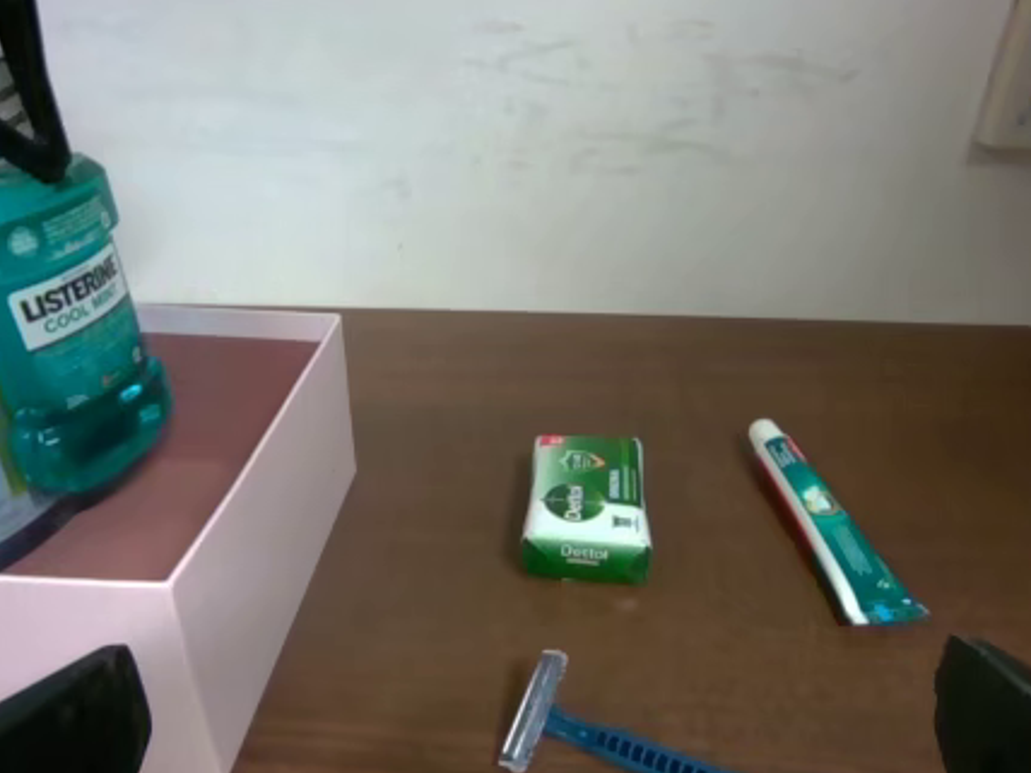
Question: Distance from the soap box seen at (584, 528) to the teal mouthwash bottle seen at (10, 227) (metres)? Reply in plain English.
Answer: Straight-line distance, the teal mouthwash bottle seen at (10, 227) to the soap box seen at (584, 528): 0.252 m.

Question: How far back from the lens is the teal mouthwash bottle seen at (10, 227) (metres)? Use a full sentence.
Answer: Seen from the camera, the teal mouthwash bottle seen at (10, 227) lies at a depth of 0.279 m.

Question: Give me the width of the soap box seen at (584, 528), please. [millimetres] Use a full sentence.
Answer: From the image, the width of the soap box seen at (584, 528) is estimated at 53 mm.

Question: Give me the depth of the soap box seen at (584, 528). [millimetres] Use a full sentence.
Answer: From the lens, the soap box seen at (584, 528) is about 347 mm away.

